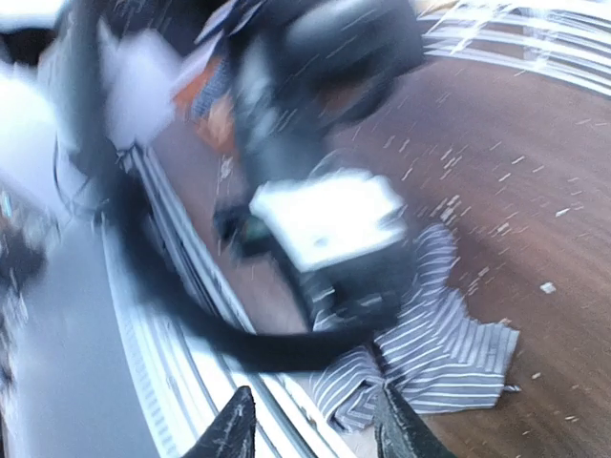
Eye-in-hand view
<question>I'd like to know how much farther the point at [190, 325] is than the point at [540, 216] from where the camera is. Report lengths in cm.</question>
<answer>9.4 cm</answer>
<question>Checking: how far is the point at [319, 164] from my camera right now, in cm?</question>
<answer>17.1 cm</answer>
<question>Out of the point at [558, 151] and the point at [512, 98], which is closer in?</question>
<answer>the point at [558, 151]</answer>
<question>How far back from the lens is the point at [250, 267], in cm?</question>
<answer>31.9 cm</answer>
